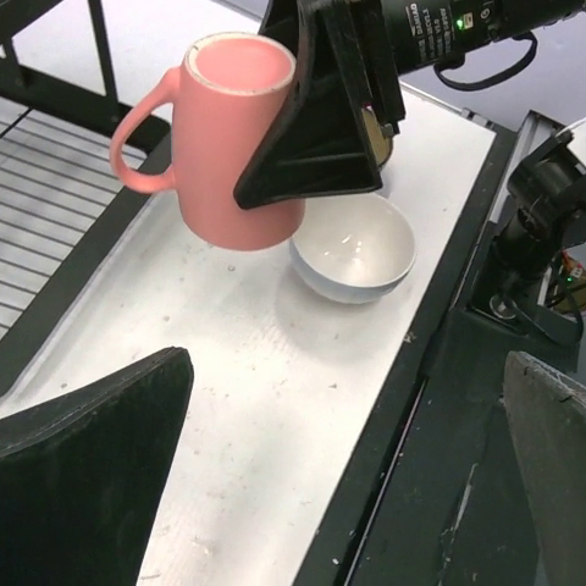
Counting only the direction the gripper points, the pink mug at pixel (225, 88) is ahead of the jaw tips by 15.8cm.
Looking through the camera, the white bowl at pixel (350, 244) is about 52.1cm away.
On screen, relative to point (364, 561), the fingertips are higher.
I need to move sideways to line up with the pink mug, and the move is 6.4cm to the left.
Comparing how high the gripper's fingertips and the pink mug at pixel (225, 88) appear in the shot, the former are lower.
